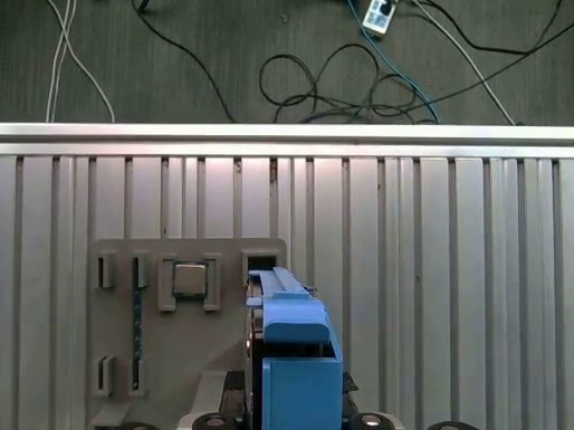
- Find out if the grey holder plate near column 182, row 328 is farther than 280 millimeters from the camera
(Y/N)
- Y
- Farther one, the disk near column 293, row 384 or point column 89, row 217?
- Of the disk near column 293, row 384 and point column 89, row 217, the one with the larger depth is point column 89, row 217.
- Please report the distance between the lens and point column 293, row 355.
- Looking through the camera, point column 293, row 355 is about 11.7 centimeters away.
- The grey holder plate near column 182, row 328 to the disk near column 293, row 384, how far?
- The direct distance between the grey holder plate near column 182, row 328 and the disk near column 293, row 384 works out to 38.0 centimeters.
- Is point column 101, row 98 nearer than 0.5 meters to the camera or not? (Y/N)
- N
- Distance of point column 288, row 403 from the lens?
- In this image, the depth of point column 288, row 403 is roughly 11.2 centimeters.
